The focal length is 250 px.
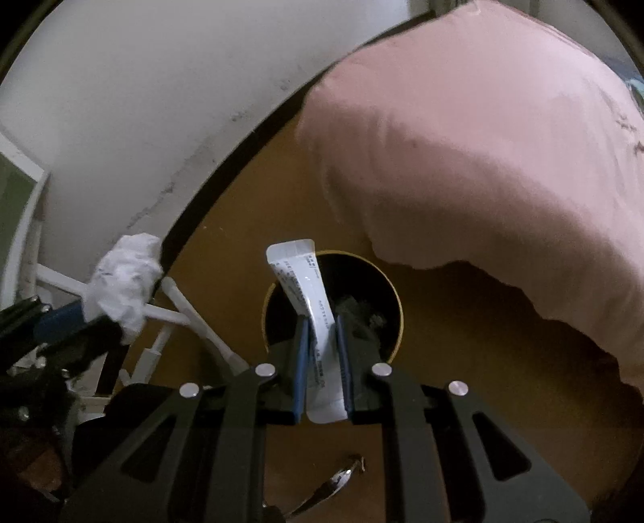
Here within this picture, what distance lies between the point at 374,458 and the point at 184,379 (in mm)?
626

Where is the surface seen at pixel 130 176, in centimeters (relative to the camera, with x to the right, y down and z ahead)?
(-59.4, -27.3, 55.9)

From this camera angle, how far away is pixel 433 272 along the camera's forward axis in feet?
1.99

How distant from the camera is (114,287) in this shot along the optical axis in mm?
90

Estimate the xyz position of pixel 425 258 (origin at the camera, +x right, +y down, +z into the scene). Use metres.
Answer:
(0.171, -0.011, 0.391)

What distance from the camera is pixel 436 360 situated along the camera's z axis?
534 mm

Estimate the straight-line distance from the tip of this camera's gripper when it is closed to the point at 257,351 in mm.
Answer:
598

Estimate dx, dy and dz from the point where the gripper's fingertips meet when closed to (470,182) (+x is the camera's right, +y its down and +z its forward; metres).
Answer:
(0.173, -0.133, 0.115)

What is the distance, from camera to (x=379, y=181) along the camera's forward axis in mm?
313

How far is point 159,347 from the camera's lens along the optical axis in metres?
0.59

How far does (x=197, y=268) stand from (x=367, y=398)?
87.2 centimetres

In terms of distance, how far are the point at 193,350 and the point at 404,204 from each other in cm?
73.7

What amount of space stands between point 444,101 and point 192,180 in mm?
820

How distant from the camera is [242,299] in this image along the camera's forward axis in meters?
0.72

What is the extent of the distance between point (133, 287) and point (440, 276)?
2.111 feet

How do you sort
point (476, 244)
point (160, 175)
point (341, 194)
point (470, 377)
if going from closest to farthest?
point (476, 244) → point (341, 194) → point (470, 377) → point (160, 175)

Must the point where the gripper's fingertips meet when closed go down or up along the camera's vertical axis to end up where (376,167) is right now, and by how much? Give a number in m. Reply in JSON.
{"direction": "up", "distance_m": 0.166}

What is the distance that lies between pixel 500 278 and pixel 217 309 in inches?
29.73

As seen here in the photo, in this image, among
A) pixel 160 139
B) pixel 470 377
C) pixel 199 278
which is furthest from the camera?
pixel 199 278

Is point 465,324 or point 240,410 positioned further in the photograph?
point 465,324

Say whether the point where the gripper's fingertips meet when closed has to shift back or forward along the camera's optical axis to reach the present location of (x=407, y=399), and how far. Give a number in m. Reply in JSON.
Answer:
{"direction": "back", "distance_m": 0.066}

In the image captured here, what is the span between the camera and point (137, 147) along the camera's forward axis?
53.0 cm

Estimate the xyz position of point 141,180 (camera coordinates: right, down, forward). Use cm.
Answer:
(-57.8, -26.7, 60.1)

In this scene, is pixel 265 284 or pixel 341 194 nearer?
pixel 341 194

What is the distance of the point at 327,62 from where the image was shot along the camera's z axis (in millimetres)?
919

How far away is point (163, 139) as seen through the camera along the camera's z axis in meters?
0.59
